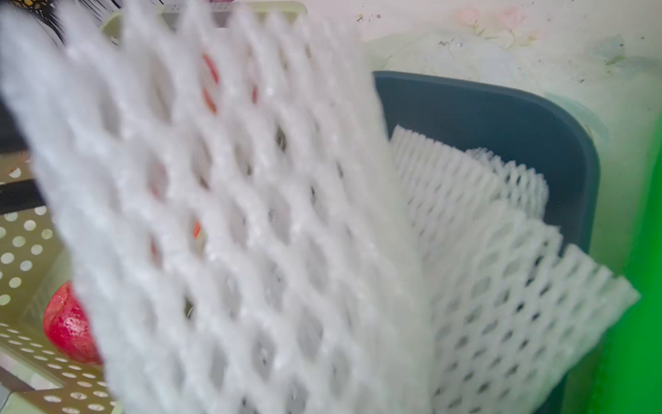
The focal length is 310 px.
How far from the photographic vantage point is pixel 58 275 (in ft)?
0.848

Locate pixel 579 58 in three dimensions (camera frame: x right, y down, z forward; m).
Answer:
(0.203, -0.112, 0.293)

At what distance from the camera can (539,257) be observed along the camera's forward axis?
122 mm

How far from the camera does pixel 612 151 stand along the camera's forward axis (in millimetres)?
248

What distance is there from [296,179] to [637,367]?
12.0 centimetres

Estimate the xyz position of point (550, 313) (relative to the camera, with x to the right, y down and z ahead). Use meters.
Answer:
(0.075, 0.034, 0.114)

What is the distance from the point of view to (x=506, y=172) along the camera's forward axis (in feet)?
0.571

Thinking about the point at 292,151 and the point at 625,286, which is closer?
the point at 292,151

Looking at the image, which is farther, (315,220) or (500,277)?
(500,277)

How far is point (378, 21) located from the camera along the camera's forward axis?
36.2cm

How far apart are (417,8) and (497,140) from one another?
0.702 feet

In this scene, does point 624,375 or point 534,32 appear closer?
point 624,375

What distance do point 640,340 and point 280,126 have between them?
12.7 centimetres

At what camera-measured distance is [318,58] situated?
0.068 meters

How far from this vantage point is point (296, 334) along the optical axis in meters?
0.059

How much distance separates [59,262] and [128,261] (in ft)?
1.013

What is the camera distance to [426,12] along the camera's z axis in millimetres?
355

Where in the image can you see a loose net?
(235, 239)
